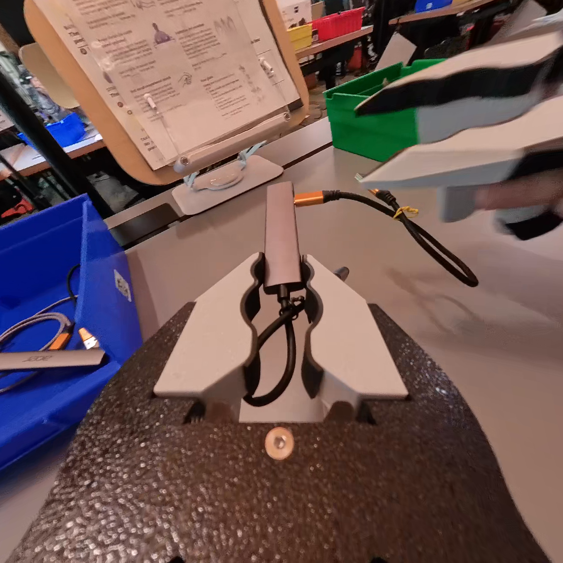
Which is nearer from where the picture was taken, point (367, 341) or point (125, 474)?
point (125, 474)

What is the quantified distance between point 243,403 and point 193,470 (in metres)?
0.175

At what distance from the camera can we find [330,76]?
6.711 ft

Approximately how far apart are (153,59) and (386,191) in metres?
0.372

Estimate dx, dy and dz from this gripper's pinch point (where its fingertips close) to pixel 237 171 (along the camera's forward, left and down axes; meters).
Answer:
(0.377, 0.098, -0.233)

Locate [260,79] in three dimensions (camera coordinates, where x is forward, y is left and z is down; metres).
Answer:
(0.385, 0.034, -0.330)

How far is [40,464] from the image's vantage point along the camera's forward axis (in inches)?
8.04

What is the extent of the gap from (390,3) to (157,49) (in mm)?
3807

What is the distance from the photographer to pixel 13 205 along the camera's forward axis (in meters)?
1.503

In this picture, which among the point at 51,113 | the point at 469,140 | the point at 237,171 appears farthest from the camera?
the point at 51,113

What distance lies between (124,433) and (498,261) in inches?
13.11

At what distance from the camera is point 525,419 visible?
0.528 ft

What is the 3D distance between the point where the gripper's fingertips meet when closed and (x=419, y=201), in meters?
0.293

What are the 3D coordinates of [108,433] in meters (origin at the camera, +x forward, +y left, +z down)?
(0.055, 0.040, 0.035)

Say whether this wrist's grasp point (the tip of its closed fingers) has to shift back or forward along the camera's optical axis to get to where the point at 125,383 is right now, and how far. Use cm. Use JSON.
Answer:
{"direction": "back", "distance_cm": 8.7}

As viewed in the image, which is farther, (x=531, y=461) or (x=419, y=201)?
(x=419, y=201)

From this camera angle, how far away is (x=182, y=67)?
0.338 metres

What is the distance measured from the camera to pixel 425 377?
6.8 centimetres

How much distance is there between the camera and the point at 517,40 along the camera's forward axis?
133 millimetres

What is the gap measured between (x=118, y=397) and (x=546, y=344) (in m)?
0.284

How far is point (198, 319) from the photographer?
3.44 inches

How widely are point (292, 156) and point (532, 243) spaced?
17.97 inches

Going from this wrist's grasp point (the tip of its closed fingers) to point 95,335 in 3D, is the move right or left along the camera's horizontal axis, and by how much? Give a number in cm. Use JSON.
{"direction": "left", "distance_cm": 13.5}

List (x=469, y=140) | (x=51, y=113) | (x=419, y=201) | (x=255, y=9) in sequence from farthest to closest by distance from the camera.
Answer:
1. (x=51, y=113)
2. (x=255, y=9)
3. (x=419, y=201)
4. (x=469, y=140)

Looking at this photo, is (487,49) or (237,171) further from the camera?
(237,171)

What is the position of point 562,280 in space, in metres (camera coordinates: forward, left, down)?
(0.220, -0.262, -0.001)

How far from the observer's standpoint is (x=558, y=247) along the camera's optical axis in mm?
244
